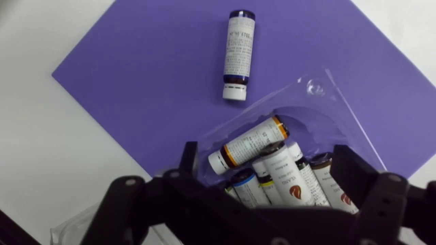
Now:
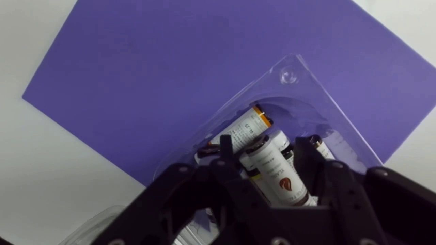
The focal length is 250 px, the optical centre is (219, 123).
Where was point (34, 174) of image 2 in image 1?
[49, 150]
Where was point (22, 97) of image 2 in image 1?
[52, 75]
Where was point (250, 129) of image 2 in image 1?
[267, 138]
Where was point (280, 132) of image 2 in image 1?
[295, 144]
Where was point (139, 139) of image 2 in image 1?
[156, 131]
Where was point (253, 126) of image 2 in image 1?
[270, 135]
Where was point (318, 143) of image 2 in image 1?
[332, 160]
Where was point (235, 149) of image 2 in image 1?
[249, 156]
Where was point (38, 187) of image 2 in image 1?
[50, 164]
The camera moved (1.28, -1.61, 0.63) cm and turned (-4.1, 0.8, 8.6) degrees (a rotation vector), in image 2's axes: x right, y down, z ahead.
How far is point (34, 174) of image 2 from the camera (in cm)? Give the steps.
Match in image 1: (49, 150)
Lens distortion: small
With the camera's turn undone = (49, 150) rotated by (4.1, -0.8, -8.6) degrees = (50, 158)
Shift in x = 50 − 34 = 16 px
Pixels from centre = 50 − 219 = -169 px
Depth = (focal length × move right − pixels from centre × move ahead) ÷ shift = (250 × 1.28 − (-169) × 0.63) ÷ 16 = (320 − (-106.47)) ÷ 16 = 426.47 ÷ 16 = 26.7 cm
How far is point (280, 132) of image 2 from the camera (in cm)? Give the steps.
Match in image 1: (295, 144)
Lens distortion: small
With the camera's turn undone = (295, 144) rotated by (4.1, -0.8, -8.6) degrees = (292, 115)
Shift in y = 115 − 132 = -17 px
Pixels from centre = 115 − 123 = -8 px
Depth = (focal length × move down − pixels from centre × move ahead) ÷ shift = (250 × (-1.61) − (-8) × 0.63) ÷ (-17) = (-402.5 − (-5.04)) ÷ (-17) = -397.46 ÷ (-17) = 23.4 cm
